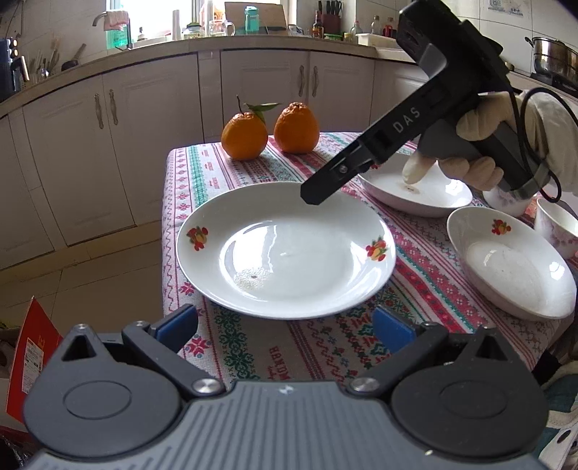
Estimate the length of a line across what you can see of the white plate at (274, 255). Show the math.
True span ≈ 17.0 cm
Opposite edges: (176, 250), (395, 250)
Apparent span = 395 - 176 = 219 px
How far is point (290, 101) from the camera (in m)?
1.05
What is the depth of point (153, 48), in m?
0.68
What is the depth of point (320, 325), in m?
0.18
